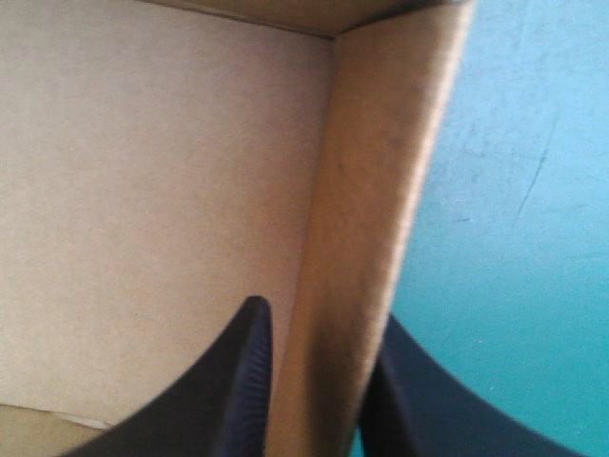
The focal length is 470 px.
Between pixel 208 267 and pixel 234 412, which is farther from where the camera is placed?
pixel 208 267

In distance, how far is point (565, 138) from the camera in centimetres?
18.1

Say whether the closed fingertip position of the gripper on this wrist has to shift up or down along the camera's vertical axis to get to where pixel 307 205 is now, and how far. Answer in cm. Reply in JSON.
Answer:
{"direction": "up", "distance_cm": 3.3}

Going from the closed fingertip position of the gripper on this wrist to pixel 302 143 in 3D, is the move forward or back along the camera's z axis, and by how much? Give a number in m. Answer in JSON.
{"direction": "forward", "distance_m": 0.055}

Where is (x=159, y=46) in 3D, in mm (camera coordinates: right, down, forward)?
(-51, -57, 169)

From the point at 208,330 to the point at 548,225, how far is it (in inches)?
5.67

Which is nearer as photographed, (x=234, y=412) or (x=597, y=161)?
(x=234, y=412)

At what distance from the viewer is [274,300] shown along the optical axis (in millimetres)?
192

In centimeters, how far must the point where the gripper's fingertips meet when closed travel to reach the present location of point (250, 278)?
7.2

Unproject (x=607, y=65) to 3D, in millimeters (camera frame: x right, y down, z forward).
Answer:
(112, -52, 175)

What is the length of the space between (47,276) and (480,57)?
188mm

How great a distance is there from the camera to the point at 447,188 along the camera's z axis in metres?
0.186

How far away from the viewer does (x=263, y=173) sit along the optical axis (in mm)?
180

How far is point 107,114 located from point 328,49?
0.278ft

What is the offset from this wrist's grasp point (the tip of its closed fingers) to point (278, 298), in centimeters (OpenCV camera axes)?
(-1.2, 0.5, 6.9)

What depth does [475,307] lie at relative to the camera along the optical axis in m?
0.198

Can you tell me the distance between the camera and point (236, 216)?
0.184 m

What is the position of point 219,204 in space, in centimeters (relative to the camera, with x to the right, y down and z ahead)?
(-3.3, -0.1, 18.3)

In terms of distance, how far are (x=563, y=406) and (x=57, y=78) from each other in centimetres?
24.7

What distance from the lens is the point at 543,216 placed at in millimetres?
188

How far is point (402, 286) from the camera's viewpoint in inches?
7.71

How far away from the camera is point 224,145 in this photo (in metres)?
0.177

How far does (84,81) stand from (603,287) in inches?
8.63
